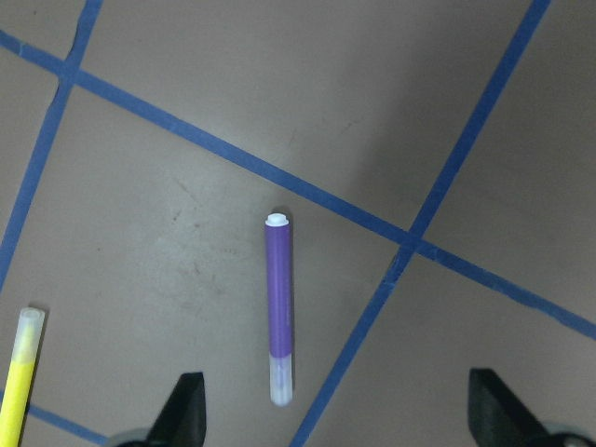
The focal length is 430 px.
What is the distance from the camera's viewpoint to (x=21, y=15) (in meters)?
0.260

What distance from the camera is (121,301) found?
0.301 metres

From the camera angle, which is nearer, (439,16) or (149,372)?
(439,16)

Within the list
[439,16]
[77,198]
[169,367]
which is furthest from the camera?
[169,367]

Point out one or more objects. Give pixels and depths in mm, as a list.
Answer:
- pen [277, 308]: 289 mm

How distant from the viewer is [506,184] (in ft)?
0.911

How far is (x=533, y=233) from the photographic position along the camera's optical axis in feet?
0.933

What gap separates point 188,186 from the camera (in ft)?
0.927

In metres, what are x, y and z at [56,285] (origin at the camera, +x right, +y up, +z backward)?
(-0.170, -0.042, -0.300)

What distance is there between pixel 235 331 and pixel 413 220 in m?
0.145

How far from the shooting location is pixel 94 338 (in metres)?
0.308

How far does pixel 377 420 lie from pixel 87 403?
0.216 m

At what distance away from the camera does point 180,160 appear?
27.9 cm

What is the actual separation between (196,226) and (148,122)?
0.073 meters

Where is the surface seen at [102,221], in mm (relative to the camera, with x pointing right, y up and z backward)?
(-132, 3, -289)

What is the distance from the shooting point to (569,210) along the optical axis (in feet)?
0.920

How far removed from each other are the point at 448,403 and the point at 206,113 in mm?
264

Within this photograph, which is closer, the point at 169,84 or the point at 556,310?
the point at 169,84
